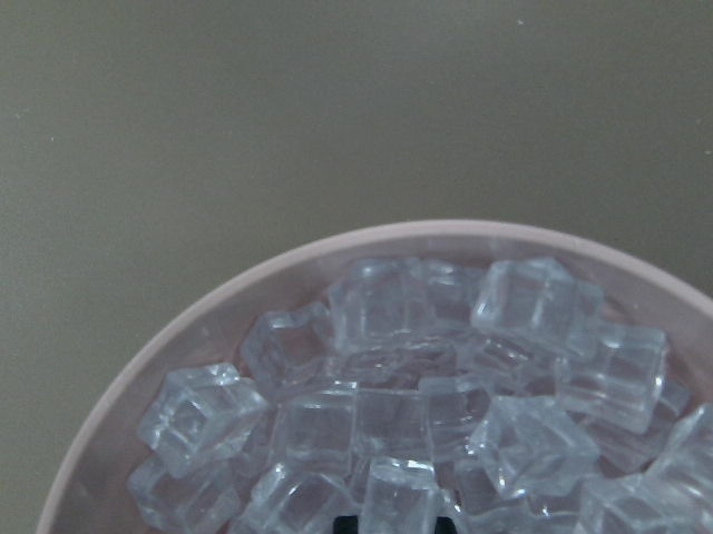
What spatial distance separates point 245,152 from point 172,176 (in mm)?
34

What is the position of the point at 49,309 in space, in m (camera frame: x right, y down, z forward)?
(-0.133, 0.017, 0.225)

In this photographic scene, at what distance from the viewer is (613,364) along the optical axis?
0.446 ft

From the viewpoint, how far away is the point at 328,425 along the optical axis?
0.159 m

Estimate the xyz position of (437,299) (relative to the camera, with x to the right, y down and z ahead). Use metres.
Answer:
(0.022, 0.008, 0.139)

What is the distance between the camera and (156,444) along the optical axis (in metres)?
0.141

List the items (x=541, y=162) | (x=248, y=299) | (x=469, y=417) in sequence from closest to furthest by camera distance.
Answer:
(x=248, y=299)
(x=469, y=417)
(x=541, y=162)

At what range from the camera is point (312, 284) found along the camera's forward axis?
0.464 feet

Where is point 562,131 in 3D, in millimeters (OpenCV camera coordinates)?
(85, -57, 214)

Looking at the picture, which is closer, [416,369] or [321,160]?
[416,369]

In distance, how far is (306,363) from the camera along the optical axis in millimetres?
152

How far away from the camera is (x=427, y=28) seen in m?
0.220

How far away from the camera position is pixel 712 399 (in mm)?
144

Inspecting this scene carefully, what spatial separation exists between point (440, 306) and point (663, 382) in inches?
2.61

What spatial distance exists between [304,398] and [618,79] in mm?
180

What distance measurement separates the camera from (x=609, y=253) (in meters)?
0.210

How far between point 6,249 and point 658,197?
0.278 m

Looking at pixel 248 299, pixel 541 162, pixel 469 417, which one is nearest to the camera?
pixel 248 299

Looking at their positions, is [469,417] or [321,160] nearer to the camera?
[469,417]

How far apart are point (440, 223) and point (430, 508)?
0.110 m

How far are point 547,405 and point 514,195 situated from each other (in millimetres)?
96

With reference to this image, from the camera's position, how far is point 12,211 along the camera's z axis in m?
0.228

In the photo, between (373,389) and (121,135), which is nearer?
(373,389)
